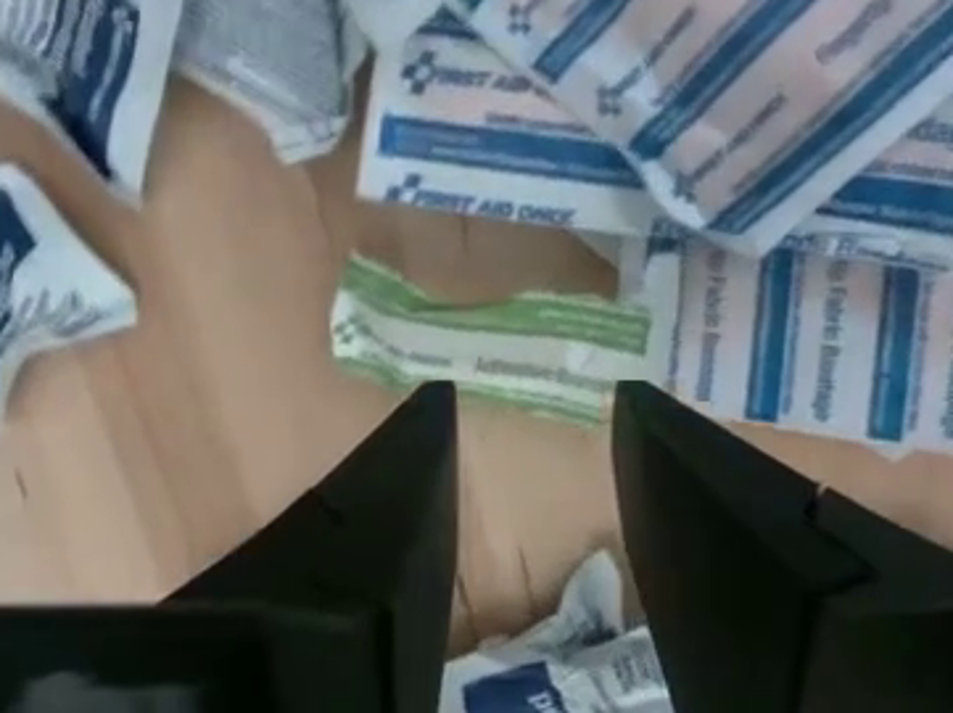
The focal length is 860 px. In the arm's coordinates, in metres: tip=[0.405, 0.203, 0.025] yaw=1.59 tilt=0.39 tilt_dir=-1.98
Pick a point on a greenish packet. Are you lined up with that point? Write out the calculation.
Greenish packet: at (484, 334)
Going straight down, the gripper lands at: (594, 380)
Gap right in the picture ≈ -0.018 m
Gap up in the picture ≈ 0.005 m
Picture right, in the arm's axes = (cos(yaw), sin(yaw)) = (cos(1.59), sin(1.59)) = (-0.019, 1.000)
Picture up, in the arm's axes = (-sin(yaw), cos(yaw)) = (-1.000, -0.019)
Move = gap right * picture right + gap up * picture up = -0.018 * (-0.019, 1.000) + 0.005 * (-1.000, -0.019) = (-0.005, -0.018) m
New position = tip + move = (0.405, 0.203) + (-0.005, -0.018) = (0.400, 0.185) m
Distance to move = sqrt((-0.005)^2 + (-0.018)^2) = 0.019 m
Lined up (within 0.02 m)? 0.019 < 0.02, so yes
